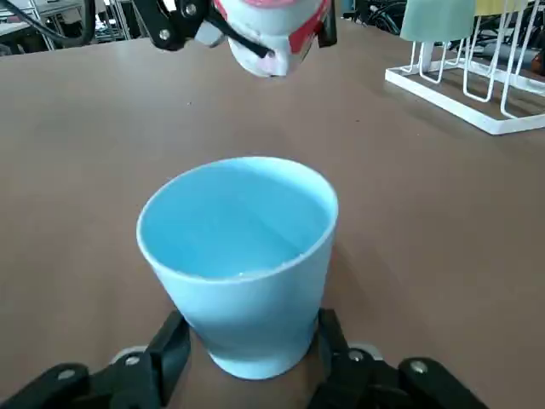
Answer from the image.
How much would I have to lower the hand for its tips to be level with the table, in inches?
0.9 inches.
